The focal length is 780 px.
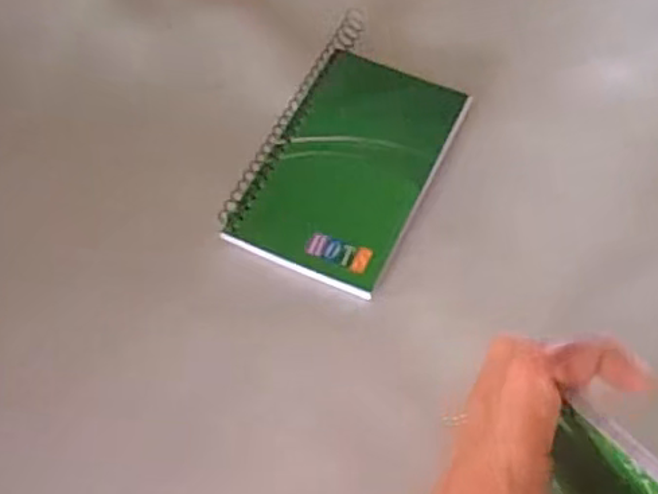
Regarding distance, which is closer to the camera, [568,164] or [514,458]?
[514,458]

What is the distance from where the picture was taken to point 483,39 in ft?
1.404

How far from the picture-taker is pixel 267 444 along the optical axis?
32.5cm

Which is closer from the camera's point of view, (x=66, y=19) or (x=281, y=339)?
(x=281, y=339)

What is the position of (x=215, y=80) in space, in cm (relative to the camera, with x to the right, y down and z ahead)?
(-6.3, -9.4, 44.4)

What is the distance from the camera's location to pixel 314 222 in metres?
0.378

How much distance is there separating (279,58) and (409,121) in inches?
3.60

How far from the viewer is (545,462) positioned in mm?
244

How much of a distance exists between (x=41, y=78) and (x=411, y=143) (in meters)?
0.214

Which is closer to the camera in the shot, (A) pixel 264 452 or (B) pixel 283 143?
(A) pixel 264 452

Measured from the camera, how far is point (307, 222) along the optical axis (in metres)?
0.379

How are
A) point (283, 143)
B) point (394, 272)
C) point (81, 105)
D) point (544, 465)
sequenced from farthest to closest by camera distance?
1. point (81, 105)
2. point (283, 143)
3. point (394, 272)
4. point (544, 465)

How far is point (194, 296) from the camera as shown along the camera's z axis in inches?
15.34

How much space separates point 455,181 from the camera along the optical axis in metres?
0.380

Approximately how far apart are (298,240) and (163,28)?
0.541 feet

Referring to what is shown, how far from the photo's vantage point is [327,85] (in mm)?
417

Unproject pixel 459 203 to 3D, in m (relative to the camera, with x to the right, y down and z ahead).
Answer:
(0.063, -0.021, 0.372)

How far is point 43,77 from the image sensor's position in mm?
450

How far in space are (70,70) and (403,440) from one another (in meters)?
0.285

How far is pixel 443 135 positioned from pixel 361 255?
0.081 m

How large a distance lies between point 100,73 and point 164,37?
1.64 inches

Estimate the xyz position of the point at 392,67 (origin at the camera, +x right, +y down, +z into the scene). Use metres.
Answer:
(0.034, -0.097, 0.423)

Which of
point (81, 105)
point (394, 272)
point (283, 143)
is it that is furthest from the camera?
point (81, 105)
